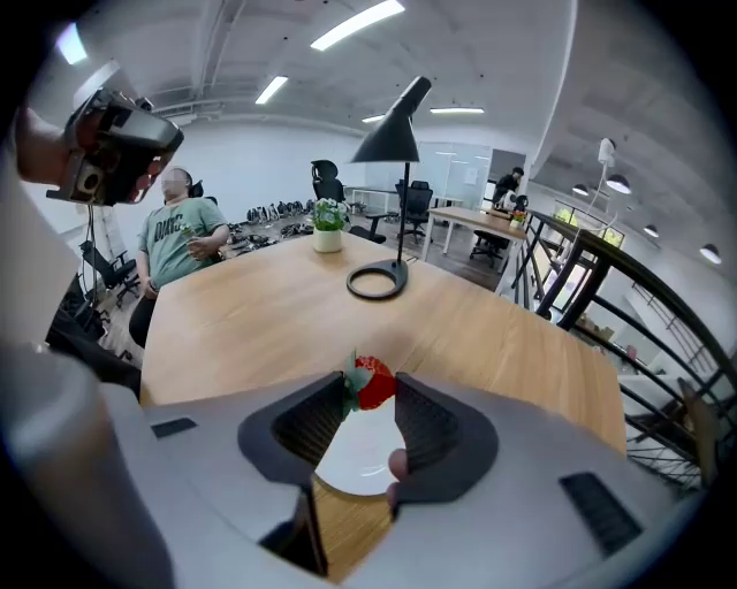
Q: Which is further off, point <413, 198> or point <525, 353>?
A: point <413, 198>
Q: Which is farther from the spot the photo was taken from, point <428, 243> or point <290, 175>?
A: point <290, 175>
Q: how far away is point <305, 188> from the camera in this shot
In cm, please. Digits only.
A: 465
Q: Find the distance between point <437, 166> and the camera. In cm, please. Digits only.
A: 414
